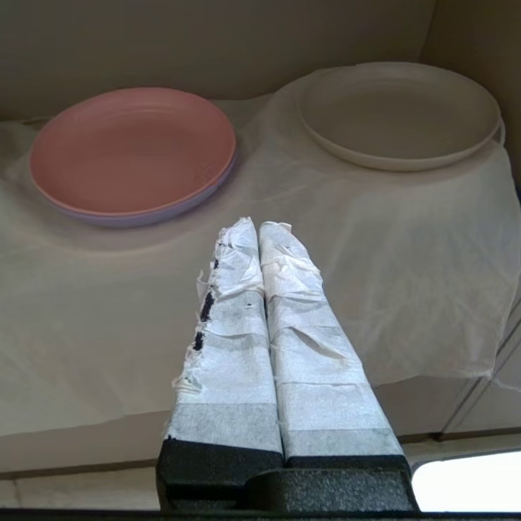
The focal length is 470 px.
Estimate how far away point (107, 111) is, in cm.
49.8
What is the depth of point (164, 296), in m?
0.40
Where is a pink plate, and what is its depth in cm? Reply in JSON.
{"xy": [132, 149], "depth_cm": 48.1}
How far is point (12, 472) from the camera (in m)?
0.71
